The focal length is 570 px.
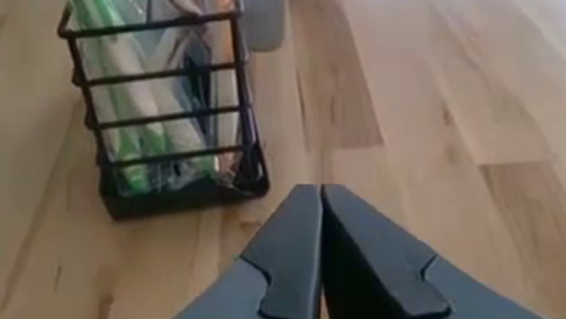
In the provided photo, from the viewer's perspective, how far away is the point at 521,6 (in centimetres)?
42.6

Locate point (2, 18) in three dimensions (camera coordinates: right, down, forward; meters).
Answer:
(-0.231, -0.116, 0.450)

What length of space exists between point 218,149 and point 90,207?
76mm

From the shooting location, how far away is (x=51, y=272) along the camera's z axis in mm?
253

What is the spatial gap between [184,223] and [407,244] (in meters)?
0.205

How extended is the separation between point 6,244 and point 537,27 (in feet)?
1.195

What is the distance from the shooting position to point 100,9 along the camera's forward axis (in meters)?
0.218

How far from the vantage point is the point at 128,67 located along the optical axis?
23.2cm

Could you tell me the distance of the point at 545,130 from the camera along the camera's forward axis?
311 mm

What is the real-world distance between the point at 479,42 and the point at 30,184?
0.298 m

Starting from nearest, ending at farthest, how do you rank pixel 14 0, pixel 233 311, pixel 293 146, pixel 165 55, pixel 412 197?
pixel 233 311 → pixel 165 55 → pixel 412 197 → pixel 293 146 → pixel 14 0

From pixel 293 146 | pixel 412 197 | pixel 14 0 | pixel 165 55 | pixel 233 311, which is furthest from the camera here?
pixel 14 0

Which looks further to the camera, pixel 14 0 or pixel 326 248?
pixel 14 0

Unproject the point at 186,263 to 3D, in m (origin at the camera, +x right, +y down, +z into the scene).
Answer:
(-0.043, 0.046, 0.254)

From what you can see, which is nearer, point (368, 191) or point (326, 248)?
point (326, 248)

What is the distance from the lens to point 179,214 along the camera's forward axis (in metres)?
0.278

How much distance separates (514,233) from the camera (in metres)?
0.259

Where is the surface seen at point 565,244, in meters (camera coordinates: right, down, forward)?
(0.123, 0.037, 0.252)

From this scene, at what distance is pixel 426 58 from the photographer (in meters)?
0.374

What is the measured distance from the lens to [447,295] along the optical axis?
6.5cm

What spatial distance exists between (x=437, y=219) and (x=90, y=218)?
16.6cm

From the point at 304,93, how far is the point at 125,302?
0.169 m

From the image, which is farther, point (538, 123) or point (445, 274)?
point (538, 123)
